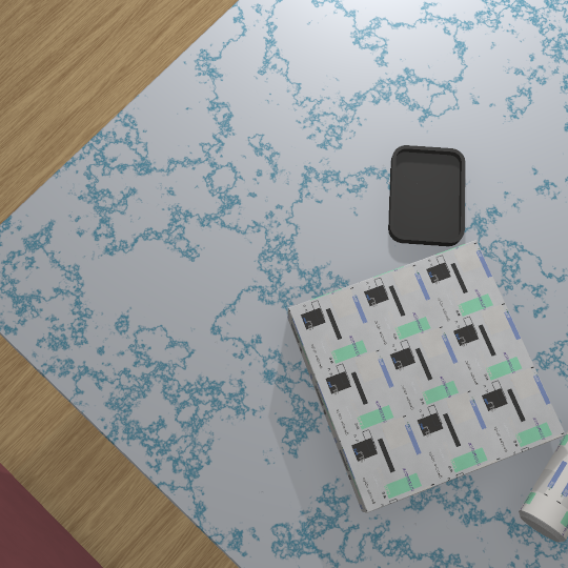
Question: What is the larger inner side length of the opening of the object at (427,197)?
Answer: about 11.2 centimeters

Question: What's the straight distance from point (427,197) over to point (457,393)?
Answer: about 24.8 centimeters

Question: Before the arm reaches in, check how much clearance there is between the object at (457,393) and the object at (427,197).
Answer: about 1.4 centimeters

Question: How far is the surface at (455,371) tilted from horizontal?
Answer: about 0 degrees

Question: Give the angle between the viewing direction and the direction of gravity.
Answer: about 15 degrees

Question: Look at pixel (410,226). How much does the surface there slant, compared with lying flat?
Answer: about 0 degrees

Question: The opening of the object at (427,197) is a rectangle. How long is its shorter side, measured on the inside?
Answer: about 7.9 centimeters

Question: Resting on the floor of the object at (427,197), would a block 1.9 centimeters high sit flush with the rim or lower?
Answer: no

